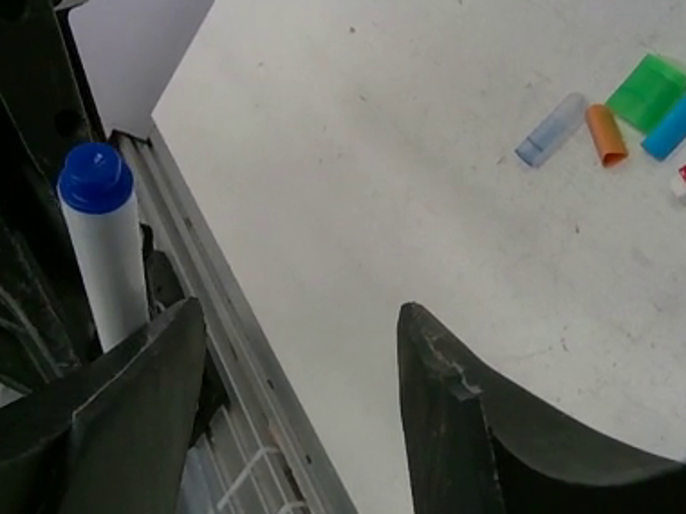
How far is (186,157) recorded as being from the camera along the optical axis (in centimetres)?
69.0

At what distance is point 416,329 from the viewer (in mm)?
129

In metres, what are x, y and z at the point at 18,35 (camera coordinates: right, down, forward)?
(-0.082, -0.056, 0.175)

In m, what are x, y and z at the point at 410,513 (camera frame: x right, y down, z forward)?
(0.036, 0.137, 0.380)

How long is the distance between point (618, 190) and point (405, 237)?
0.449ft

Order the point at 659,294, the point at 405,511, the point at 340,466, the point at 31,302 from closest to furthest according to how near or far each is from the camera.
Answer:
the point at 31,302, the point at 659,294, the point at 405,511, the point at 340,466

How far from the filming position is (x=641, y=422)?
304 mm

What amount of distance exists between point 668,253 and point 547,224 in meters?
0.066

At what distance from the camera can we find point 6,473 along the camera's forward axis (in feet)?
0.201

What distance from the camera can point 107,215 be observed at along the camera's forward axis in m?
0.090

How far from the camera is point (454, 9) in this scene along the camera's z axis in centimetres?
46.0

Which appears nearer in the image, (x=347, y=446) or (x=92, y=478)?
(x=92, y=478)

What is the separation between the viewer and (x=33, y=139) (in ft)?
0.579

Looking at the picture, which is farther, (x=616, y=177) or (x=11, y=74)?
(x=616, y=177)

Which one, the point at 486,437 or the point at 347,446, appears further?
the point at 347,446

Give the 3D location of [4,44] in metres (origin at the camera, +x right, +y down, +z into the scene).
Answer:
(-0.085, -0.053, 0.173)

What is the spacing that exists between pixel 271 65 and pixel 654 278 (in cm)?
40.0

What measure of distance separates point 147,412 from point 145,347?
0.042 feet

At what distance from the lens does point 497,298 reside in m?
0.376

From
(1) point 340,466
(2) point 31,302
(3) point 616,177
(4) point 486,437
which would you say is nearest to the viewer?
(4) point 486,437

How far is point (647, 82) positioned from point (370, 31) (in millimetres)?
240

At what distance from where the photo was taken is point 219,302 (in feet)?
1.905

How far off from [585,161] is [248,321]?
0.285m
